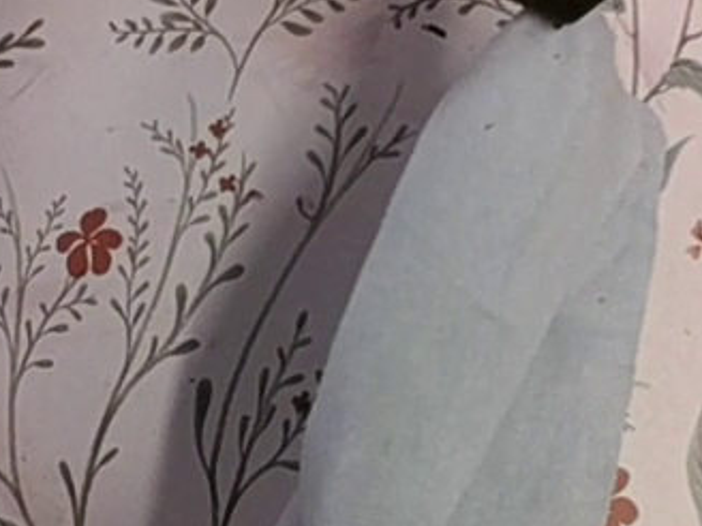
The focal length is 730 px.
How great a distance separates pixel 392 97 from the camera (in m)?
0.16

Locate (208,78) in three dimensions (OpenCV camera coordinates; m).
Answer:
(-0.032, -0.042, 0.159)

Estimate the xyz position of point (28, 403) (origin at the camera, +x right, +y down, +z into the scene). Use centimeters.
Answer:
(-6.5, 2.9, 13.6)

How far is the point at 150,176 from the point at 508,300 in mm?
78

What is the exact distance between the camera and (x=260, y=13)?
0.541 ft

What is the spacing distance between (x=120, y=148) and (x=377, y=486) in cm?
8.9

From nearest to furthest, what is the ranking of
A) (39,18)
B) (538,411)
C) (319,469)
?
1. (319,469)
2. (538,411)
3. (39,18)

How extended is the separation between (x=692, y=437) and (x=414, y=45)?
0.11 meters

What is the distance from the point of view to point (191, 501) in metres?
0.14

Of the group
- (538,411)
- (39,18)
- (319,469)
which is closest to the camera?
(319,469)

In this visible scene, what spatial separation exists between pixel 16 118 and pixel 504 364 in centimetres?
11.7

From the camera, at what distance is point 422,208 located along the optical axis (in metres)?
0.12

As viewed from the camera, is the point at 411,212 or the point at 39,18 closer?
the point at 411,212

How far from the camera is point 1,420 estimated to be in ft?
0.44

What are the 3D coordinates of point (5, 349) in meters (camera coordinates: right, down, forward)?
(-0.071, 0.018, 0.138)

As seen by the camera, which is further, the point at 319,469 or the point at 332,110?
the point at 332,110

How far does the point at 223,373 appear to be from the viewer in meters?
0.14

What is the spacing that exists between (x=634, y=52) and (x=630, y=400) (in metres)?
0.09

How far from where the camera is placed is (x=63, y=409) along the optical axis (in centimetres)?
13.7

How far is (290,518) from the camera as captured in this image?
135mm

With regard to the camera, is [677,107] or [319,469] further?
[677,107]

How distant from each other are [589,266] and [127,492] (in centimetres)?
10.4

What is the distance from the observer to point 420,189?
0.385 ft
